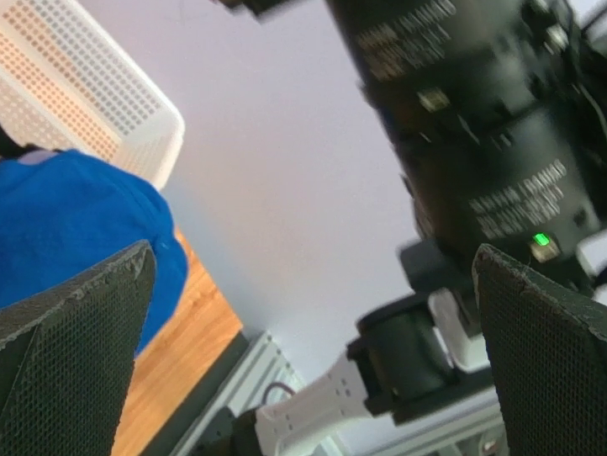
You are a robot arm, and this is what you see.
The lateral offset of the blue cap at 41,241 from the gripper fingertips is 18.9 centimetres left.
